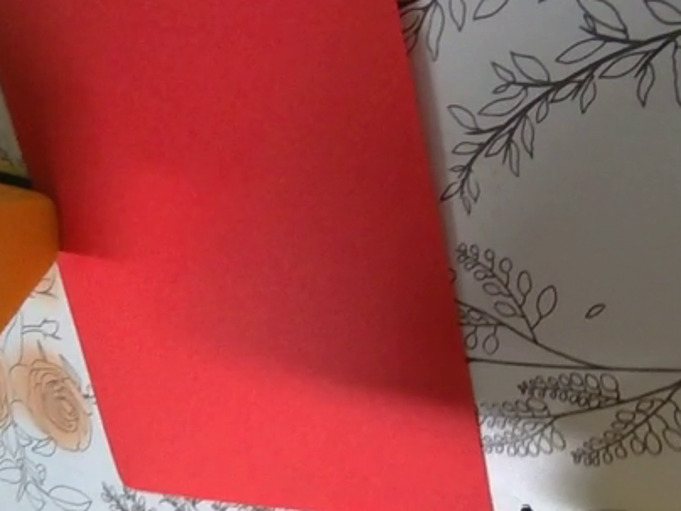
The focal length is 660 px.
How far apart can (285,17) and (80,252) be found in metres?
0.08

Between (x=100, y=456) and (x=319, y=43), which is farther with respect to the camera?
(x=100, y=456)

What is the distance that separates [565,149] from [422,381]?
0.04 meters

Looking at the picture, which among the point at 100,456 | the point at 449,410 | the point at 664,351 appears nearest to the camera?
the point at 664,351

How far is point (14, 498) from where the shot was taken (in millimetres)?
203

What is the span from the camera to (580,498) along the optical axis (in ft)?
0.32

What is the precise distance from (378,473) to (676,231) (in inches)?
2.62

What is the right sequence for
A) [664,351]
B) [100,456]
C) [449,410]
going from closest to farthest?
[664,351] < [449,410] < [100,456]

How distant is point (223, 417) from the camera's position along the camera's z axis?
0.14 meters

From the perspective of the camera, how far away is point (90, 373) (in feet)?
0.53

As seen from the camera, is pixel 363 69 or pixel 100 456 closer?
pixel 363 69

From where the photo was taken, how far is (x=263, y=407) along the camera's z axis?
0.13m

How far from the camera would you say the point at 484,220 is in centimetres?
9.7

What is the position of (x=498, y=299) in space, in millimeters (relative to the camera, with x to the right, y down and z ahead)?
(24, 7, 99)

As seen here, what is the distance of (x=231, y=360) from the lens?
0.13 m

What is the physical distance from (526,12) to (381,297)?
0.05 meters

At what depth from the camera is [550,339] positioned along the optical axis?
0.10 m

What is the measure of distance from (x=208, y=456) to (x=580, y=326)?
0.09m

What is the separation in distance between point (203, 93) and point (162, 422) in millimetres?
76

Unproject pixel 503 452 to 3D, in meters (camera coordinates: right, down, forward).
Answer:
(0.026, 0.032, 0.104)

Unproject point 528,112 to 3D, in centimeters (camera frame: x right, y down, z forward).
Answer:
(2.5, -1.9, 9.0)

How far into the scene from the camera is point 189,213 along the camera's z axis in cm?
12.8
